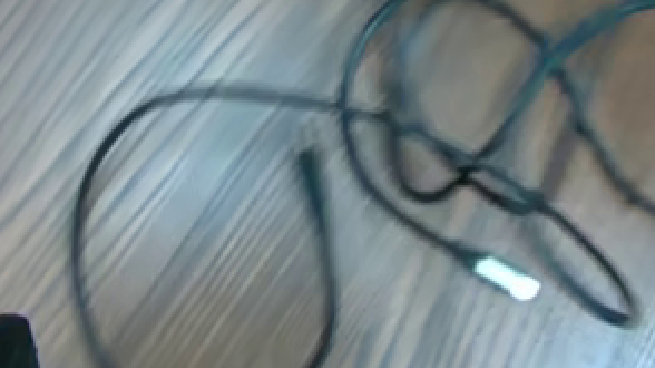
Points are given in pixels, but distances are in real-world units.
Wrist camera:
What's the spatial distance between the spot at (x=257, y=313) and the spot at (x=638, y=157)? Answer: Approx. 20.1cm
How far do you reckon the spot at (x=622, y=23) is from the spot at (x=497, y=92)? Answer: Approx. 8.0cm
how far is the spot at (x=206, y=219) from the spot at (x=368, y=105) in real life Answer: Approx. 9.0cm
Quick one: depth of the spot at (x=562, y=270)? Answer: Approx. 34.8cm
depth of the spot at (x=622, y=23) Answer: Approx. 35.8cm
